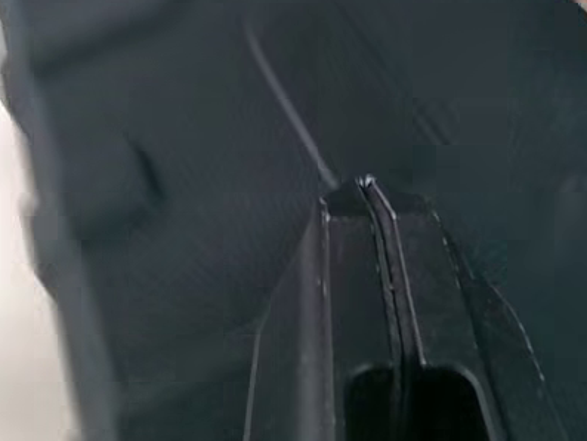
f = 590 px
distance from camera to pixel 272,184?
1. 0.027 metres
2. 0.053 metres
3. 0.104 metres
3. 0.104 metres
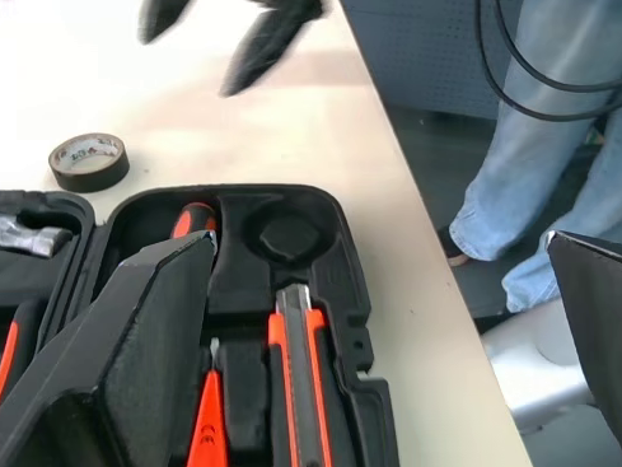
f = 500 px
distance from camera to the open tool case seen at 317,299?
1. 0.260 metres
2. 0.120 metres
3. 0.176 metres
1. 0.260 metres
